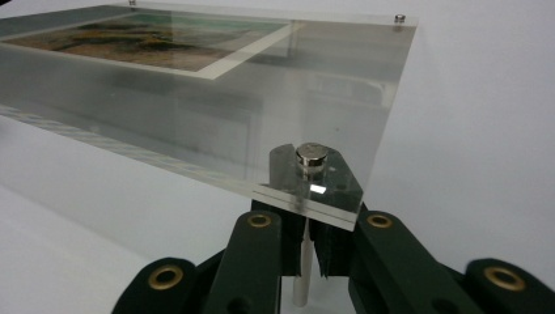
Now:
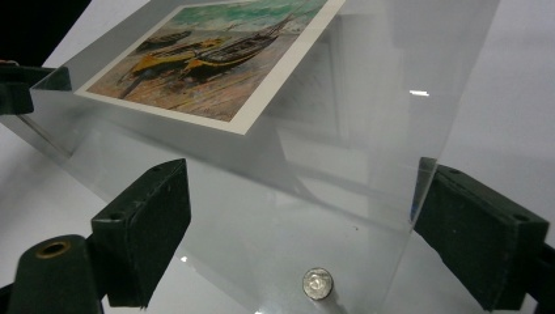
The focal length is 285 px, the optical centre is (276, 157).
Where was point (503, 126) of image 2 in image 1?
[417, 130]
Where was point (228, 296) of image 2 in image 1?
hidden
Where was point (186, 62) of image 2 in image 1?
[142, 39]
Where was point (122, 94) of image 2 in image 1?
[55, 48]
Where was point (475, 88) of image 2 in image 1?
[396, 105]
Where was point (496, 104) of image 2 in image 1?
[411, 116]
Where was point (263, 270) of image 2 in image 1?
[198, 247]
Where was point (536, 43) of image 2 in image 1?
[431, 84]
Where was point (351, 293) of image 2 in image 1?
hidden
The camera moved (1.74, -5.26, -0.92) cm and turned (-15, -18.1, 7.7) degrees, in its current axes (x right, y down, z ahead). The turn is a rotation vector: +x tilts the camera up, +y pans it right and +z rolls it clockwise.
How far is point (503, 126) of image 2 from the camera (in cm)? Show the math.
In image 1: (417, 130)
Lens distortion: small
Without the rotation = (417, 130) rotated by (15, 18.1, -7.7) degrees = (562, -2)
Parallax in y = -2 − 126 = -128 px
Pixels from centre = -2 − 157 = -159 px
Depth = (focal length × move down − pixels from centre × move ahead) ÷ parallax = (285 × (-5.26) − (-159) × (-0.92)) ÷ (-128) = (-1499.1 − 146.28) ÷ (-128) = -1645.38 ÷ (-128) = 12.9 cm
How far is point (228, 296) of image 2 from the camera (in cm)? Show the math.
In image 1: hidden, so can't triangulate
Depth ≈ 15.2 cm
